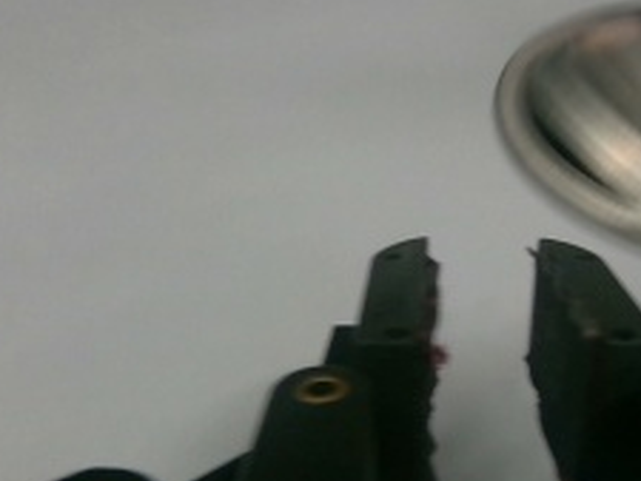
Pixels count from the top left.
**please estimate depth for point (146, 38)
Tell me briefly.**
Roughly 269 millimetres.

**please estimate depth for point (317, 308)
Tell me briefly.**
Roughly 155 millimetres.

**please estimate depth for point (9, 411)
Tell me briefly.**
Roughly 145 millimetres.

**please estimate depth for point (309, 379)
Tell me briefly.**
Roughly 73 millimetres.

**please estimate depth for point (514, 75)
Tell me briefly.**
Roughly 220 millimetres.

